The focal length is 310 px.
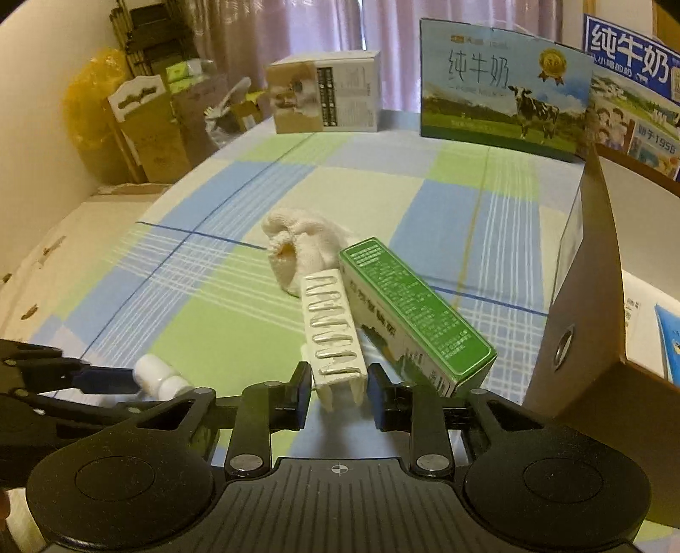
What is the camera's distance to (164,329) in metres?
0.238

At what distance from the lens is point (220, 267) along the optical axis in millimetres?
287

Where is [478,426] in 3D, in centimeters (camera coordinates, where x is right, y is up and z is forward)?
(3.5, -3.7, 6.9)

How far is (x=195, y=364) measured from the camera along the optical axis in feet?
0.695

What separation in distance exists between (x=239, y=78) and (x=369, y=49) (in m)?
0.725

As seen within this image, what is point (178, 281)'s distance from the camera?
279 mm

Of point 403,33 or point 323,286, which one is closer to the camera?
point 323,286

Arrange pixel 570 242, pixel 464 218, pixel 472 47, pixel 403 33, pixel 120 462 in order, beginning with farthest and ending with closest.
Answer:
pixel 403 33 > pixel 472 47 > pixel 464 218 > pixel 570 242 > pixel 120 462

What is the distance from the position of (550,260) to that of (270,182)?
33.8cm

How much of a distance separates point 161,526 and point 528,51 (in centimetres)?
54.5

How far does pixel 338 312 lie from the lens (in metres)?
0.185

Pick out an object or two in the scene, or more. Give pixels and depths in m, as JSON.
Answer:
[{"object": "white clip", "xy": [334, 338], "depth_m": 0.170}]

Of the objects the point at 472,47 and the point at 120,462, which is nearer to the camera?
the point at 120,462

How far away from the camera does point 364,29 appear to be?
1.083 metres

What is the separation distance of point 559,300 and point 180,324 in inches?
11.60

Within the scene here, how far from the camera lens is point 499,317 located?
0.720 feet

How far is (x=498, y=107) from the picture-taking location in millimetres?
391

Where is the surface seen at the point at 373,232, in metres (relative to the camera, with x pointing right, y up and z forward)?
(0.032, 0.042, 0.303)
